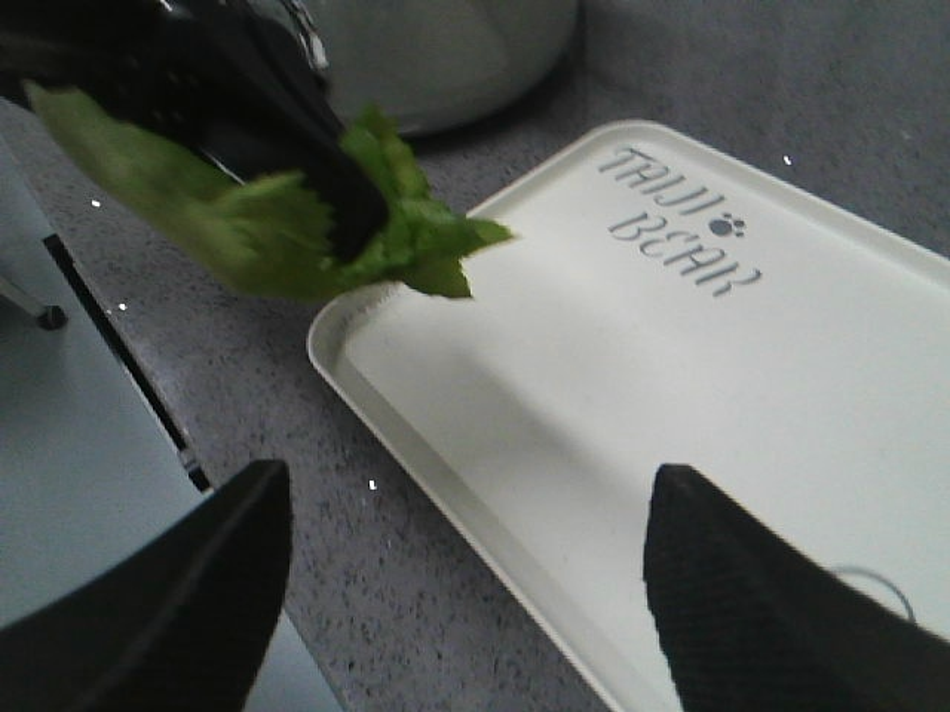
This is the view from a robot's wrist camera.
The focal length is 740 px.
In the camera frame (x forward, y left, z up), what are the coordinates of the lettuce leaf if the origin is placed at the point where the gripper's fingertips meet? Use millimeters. [85, 60, 58]
